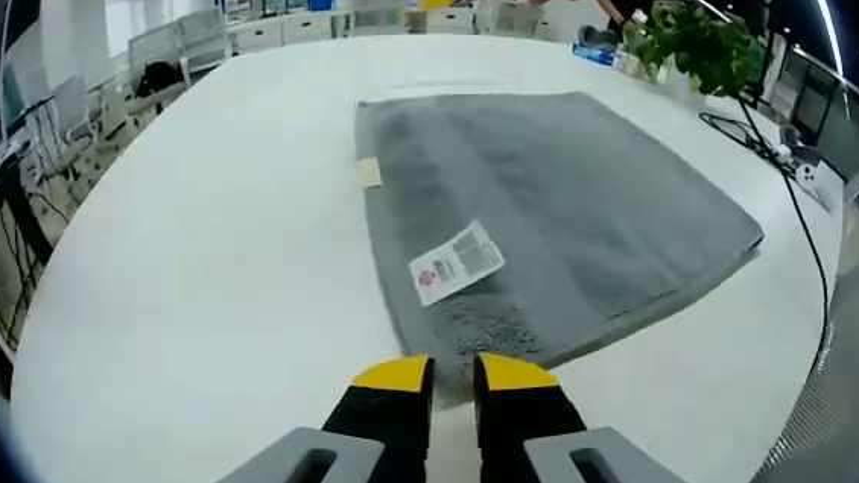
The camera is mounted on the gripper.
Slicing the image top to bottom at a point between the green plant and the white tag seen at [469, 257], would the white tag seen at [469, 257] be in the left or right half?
Left.

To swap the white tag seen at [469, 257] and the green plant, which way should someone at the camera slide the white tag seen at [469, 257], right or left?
Right.

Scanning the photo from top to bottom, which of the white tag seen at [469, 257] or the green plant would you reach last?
The white tag.

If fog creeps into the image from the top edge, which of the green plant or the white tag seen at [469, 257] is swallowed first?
The green plant.

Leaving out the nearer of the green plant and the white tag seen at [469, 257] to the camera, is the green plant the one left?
Yes.

